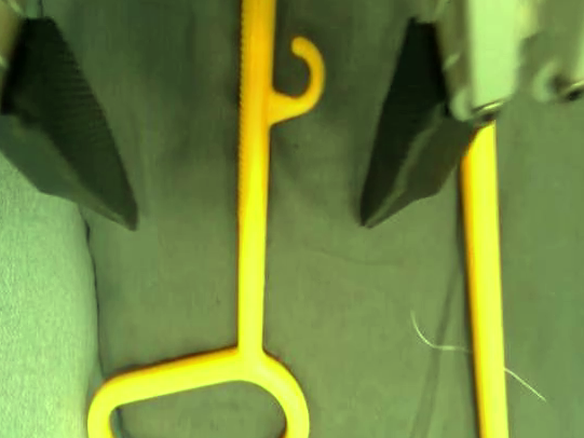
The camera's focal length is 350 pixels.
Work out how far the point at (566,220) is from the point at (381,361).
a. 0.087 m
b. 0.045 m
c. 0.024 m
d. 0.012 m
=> a
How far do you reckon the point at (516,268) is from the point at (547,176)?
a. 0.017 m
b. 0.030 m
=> b
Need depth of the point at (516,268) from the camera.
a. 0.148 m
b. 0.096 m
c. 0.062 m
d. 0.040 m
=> a
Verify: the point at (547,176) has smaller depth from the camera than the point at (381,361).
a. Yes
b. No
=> a
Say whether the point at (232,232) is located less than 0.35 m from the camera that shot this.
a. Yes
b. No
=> a
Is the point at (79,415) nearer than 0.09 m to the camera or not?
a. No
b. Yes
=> a
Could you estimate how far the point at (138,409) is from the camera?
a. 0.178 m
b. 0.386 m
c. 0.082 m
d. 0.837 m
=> a
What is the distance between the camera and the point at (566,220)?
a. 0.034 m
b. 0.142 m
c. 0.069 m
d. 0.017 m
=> b
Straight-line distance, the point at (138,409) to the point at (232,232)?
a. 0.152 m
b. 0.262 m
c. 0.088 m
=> c
